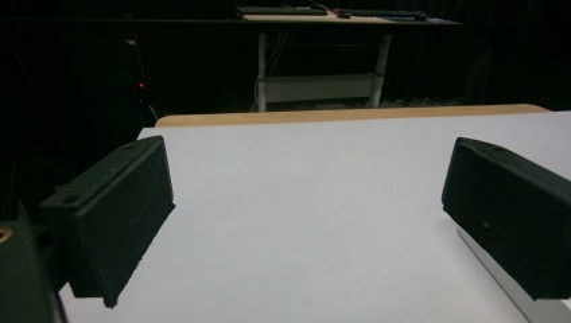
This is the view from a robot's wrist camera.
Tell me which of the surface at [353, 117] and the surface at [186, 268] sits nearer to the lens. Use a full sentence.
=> Of the surface at [353, 117] and the surface at [186, 268], the one in front from the camera's view is the surface at [186, 268].
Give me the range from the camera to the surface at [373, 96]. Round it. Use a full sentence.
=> The distance between the lens and the surface at [373, 96] is 78 inches.
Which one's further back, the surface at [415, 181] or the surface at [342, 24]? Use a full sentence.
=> Between the surface at [415, 181] and the surface at [342, 24], the greater distance from the camera belongs to the surface at [342, 24].
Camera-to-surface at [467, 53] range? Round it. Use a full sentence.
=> The camera depth at the surface at [467, 53] is 102 inches.
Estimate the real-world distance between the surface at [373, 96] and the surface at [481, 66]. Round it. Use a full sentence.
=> The surface at [373, 96] and the surface at [481, 66] sit about 25 inches from each other.
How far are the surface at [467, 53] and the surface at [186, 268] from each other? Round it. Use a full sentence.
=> Going straight from the surface at [467, 53] to the surface at [186, 268] covers 122 inches.
